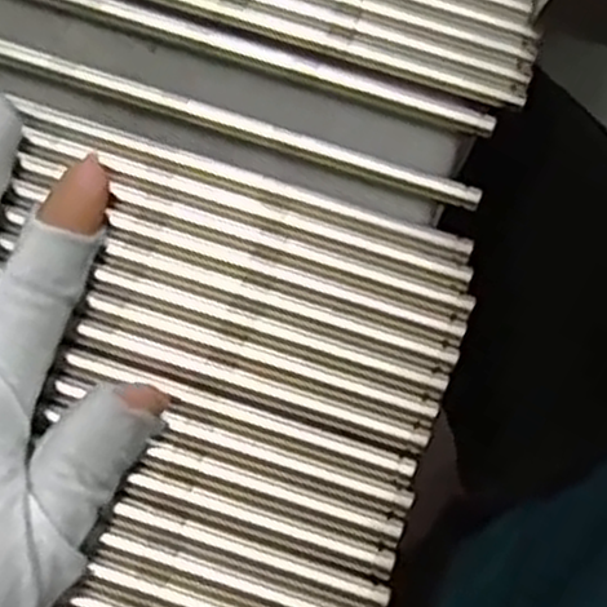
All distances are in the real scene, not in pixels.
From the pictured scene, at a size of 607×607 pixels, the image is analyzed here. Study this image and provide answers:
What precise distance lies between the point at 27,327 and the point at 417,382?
105mm

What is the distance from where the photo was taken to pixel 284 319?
0.907 ft

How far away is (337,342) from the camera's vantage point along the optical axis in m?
0.276

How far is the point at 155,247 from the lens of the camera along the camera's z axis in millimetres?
280

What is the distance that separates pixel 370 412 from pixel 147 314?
6.7 centimetres

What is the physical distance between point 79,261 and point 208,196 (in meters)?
0.042

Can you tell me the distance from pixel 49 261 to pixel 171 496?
0.227 feet

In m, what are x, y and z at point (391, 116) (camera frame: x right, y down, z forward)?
(0.027, -0.057, 0.295)

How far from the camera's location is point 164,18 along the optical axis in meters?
0.297

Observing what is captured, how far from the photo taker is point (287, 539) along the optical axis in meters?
0.264

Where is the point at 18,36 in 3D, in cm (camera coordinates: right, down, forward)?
(-8.7, -8.2, 29.7)

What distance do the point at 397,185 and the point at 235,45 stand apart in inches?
2.58

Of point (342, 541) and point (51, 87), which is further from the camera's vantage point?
point (51, 87)

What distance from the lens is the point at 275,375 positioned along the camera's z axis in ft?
0.896

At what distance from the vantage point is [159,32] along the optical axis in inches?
11.69

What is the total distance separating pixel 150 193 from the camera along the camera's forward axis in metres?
0.283

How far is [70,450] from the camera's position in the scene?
246 mm

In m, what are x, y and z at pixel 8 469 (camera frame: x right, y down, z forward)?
(-0.070, 0.039, 0.242)

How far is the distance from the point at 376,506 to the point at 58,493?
0.082 metres

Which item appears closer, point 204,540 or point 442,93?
point 204,540
